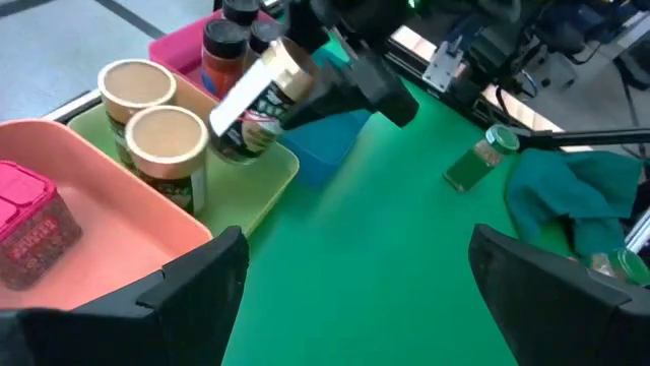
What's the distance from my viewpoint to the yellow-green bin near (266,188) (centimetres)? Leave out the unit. 39.0
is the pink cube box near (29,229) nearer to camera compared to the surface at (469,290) yes
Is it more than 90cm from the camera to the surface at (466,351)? no
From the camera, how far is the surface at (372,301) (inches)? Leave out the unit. 14.4
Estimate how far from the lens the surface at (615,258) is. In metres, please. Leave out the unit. 0.385
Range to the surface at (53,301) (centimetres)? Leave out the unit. 26.7
